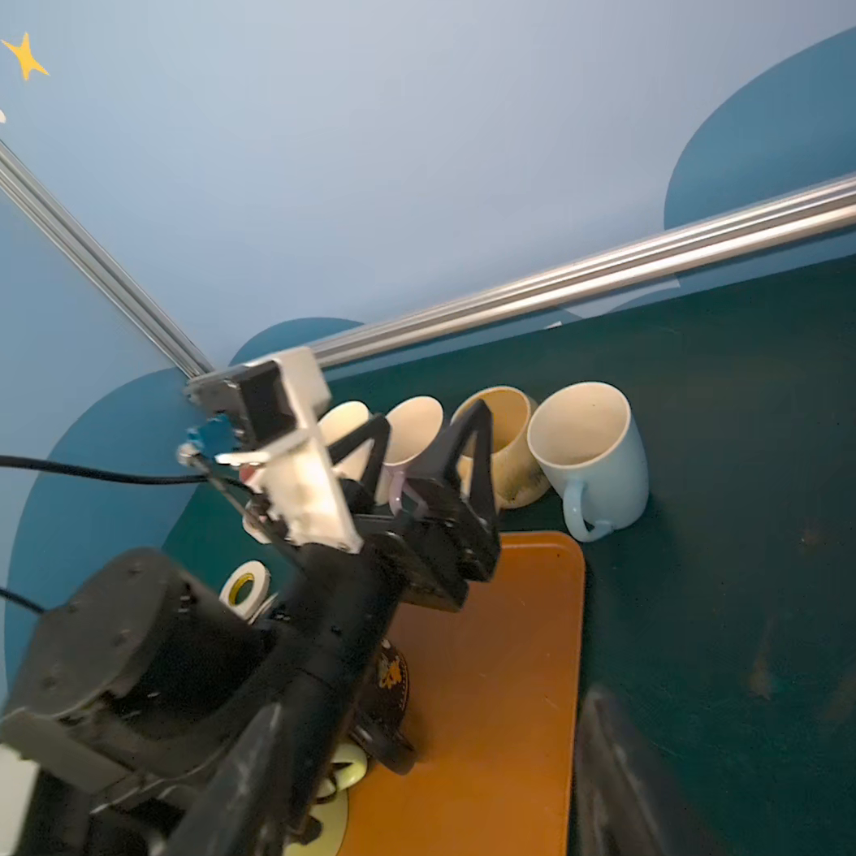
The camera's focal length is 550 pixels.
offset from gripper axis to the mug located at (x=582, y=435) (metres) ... right by 0.15, then down by 0.13
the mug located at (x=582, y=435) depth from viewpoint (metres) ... 0.47
